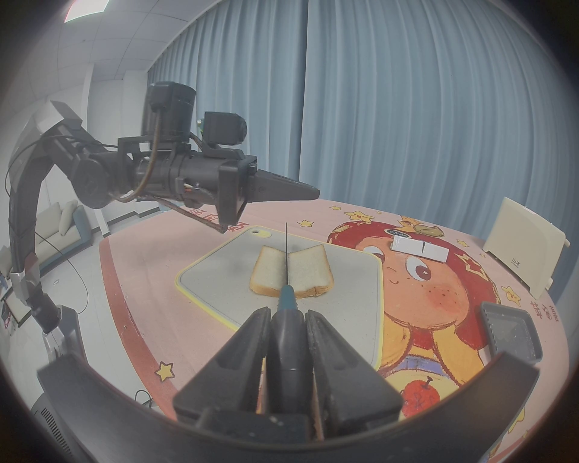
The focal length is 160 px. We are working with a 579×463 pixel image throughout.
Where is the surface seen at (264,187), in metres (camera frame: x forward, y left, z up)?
(0.154, 0.024, 0.045)

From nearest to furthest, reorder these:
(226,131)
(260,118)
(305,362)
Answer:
(305,362), (226,131), (260,118)

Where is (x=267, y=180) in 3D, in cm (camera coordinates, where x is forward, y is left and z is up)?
(15.1, 2.1, 5.1)

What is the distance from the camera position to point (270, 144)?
1.041 metres

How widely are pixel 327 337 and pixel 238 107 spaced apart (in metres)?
1.529

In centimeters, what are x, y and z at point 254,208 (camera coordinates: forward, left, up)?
(44.3, 9.8, 6.7)

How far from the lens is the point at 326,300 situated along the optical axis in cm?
16.5

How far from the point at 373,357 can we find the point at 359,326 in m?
0.034

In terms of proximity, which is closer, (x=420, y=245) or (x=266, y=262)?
(x=266, y=262)

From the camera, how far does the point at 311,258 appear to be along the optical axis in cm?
20.9

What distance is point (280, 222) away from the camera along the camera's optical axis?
0.358 m

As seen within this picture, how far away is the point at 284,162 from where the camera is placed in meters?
1.038

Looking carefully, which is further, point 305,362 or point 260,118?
point 260,118

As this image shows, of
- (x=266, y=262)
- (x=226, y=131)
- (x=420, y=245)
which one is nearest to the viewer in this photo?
(x=226, y=131)

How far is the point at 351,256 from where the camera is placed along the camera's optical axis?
0.240 m

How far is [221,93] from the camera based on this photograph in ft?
3.402

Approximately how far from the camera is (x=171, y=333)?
4.58 inches

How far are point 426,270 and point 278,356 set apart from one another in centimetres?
27.4

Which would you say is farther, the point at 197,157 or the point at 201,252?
the point at 201,252

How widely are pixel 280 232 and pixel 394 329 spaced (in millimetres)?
244

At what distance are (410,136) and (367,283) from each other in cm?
93.0

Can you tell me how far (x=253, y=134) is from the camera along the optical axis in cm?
109.7

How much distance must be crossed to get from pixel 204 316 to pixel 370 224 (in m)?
0.387
